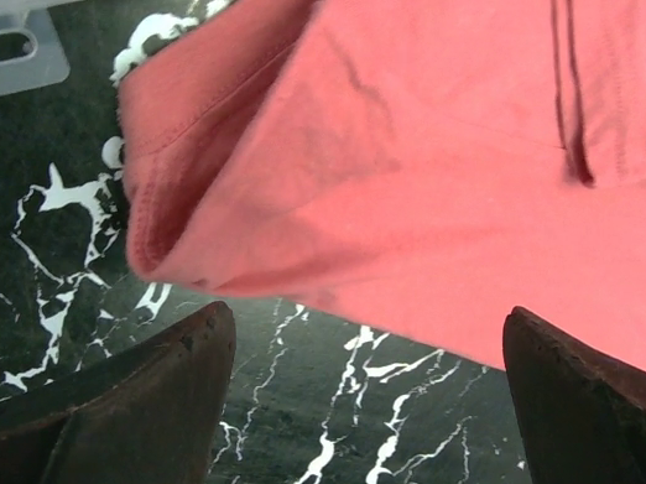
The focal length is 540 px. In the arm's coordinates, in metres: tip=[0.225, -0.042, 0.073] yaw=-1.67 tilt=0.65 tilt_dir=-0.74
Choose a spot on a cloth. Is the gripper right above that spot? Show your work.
Cloth: pixel (583, 133)
Spot straight below the gripper: (306, 249)
Gap right in the image ~ 0.125 m
Gap up in the image ~ 0.035 m
Image right, in the arm's axes = (cos(yaw), sin(yaw)) = (cos(-1.67), sin(-1.67)) = (-0.099, -0.995)
Image up, in the arm's axes = (-sin(yaw), cos(yaw)) = (0.995, -0.099)
Move = gap right * image right + gap up * image up = 0.125 * (-0.099, -0.995) + 0.035 * (0.995, -0.099) = (0.022, -0.128) m
Target = tip + move = (0.225, -0.042) + (0.022, -0.128) = (0.247, -0.170) m
Distance to move = sqrt(0.022**2 + (-0.128)**2) = 0.130 m
Lined up (within 0.02 m)? 0.130 >= 0.02, so no
